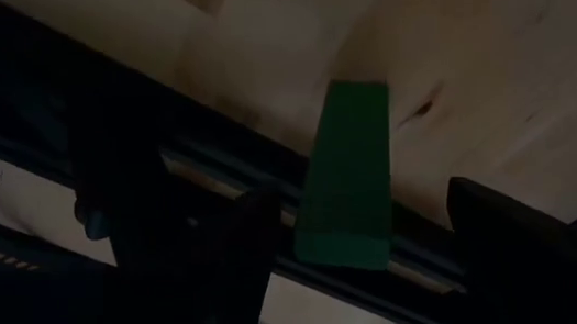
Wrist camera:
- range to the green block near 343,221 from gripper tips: 2.2cm.
